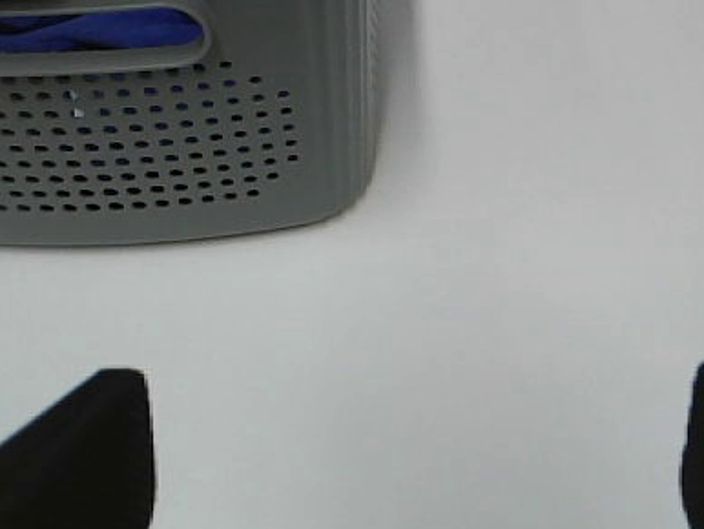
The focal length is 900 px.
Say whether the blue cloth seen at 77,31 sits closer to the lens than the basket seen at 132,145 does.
Yes.

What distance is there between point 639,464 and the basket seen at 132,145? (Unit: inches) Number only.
9.8

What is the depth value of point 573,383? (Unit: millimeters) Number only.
391

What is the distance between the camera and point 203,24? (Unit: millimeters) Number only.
327

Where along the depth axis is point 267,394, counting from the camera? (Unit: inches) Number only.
15.7

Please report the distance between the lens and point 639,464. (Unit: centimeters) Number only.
36.8

